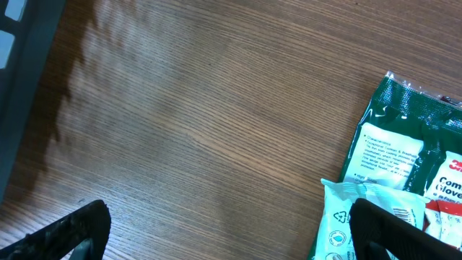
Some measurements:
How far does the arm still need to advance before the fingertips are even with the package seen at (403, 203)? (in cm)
~7.0 centimetres
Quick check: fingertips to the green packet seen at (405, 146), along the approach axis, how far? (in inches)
~4.0 inches
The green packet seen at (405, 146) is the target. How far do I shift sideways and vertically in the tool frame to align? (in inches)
5.9 inches to the right, 1.1 inches down
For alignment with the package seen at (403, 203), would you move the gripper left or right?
right
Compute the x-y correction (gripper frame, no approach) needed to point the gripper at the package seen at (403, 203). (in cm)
13.7 centimetres to the right, 6.1 centimetres down
